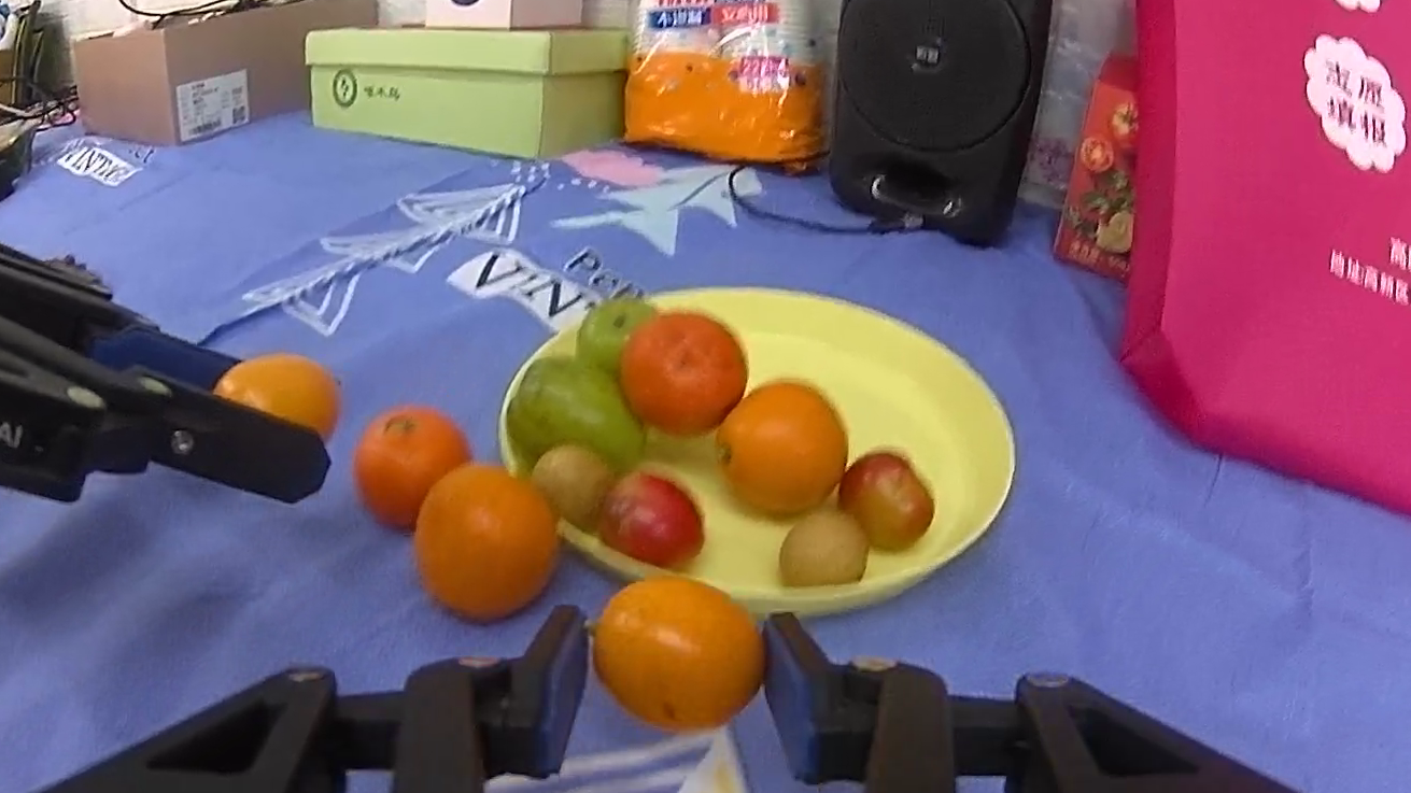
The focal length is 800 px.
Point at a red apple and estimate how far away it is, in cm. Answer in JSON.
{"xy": [652, 522], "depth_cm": 22.6}
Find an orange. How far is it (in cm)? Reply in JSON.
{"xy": [485, 547], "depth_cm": 20.5}
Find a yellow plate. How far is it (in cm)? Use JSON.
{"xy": [909, 396], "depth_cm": 32.2}
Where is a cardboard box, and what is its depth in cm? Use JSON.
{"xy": [168, 85], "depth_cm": 60.2}
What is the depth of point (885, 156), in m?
0.461
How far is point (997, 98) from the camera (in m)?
0.406
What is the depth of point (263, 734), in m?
0.076
